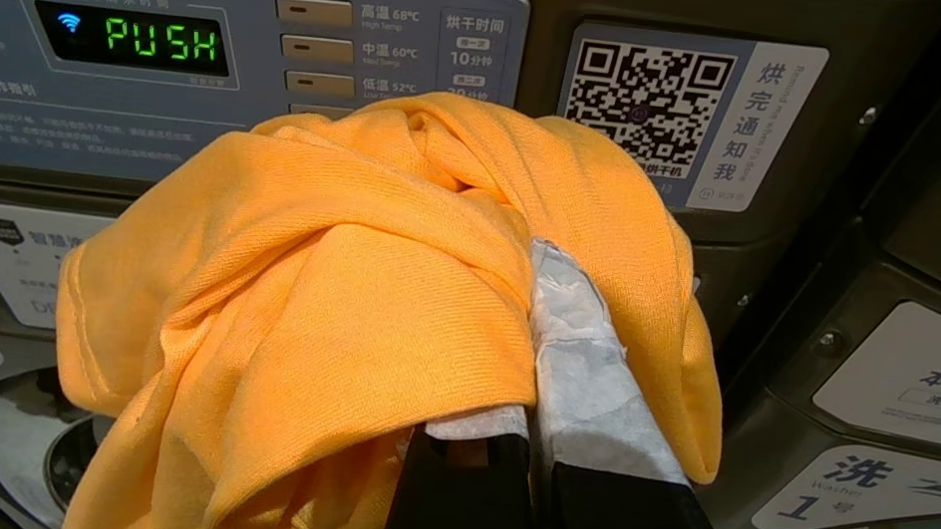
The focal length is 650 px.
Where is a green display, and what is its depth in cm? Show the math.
Pixel: (135, 39)
Endpoints: (44, 29), (226, 48)
Size in pixels = sqrt((226 - 44)^2 + (48 - 29)^2) = 183 px
Actual size: about 6.9 cm
Distance = focal length * actual size / size in pixels = 650 * 6.9 / 183 = 24.5 cm
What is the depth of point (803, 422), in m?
0.43
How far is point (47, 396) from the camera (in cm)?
49.1
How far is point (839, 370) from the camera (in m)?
0.39
